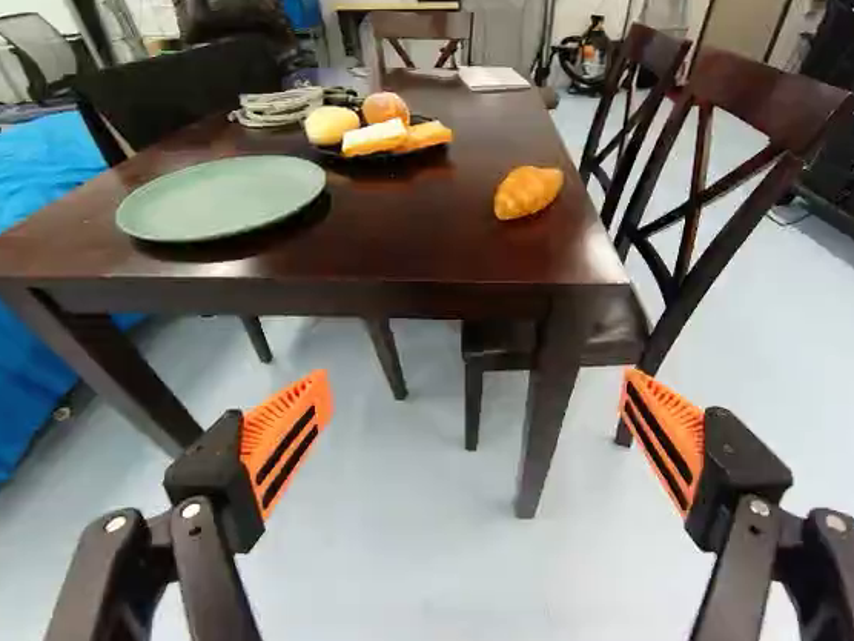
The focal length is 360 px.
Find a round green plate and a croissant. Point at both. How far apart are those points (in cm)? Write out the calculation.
Round green plate: at (221, 200), depth: about 49.7 cm
Croissant: at (529, 191), depth: about 46.8 cm
Gap across the image: about 41.9 cm
Depth gap = 49.7 - 46.8 = 2.9 cm
Distance = sqrt(gap across the image^2 + depth gap^2) = sqrt(41.9^2 + 2.9^2) = 42.0 cm
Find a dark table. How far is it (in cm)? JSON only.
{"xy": [430, 245], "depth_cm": 42.9}
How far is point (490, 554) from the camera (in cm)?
82.0
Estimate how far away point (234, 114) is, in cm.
78.2
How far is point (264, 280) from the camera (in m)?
0.382
